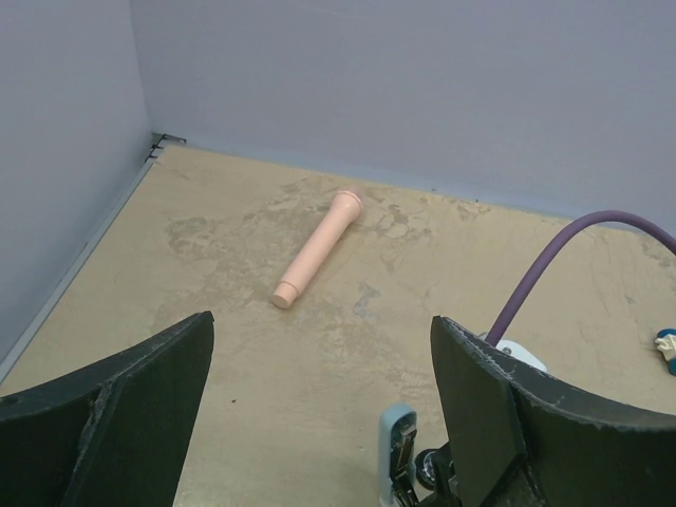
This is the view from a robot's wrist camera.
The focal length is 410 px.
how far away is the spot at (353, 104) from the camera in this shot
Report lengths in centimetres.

65.2 centimetres.

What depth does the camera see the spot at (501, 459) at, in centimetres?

8.5 centimetres.

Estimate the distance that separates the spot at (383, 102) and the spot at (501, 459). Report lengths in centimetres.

63.2 centimetres.

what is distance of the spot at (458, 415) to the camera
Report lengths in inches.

4.5 inches.

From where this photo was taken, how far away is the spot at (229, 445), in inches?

15.1 inches.

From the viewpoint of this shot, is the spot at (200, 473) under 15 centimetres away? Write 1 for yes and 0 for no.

0

